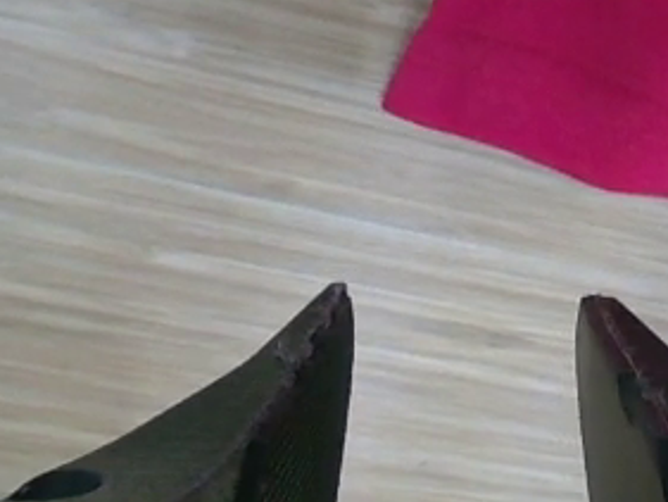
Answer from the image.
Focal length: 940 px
Tell me how far it is between the spot at pixel (108, 129) and the spot at pixel (543, 438). In cm, please. Number only. 13.0
Tell me how far it is between the spot at pixel (91, 429) and the spot at pixel (314, 424). In cm, please. Number only. 14.9
Tell me how far it is between the spot at pixel (372, 170) and the spot at pixel (314, 1). In cm, please. Number only. 3.8
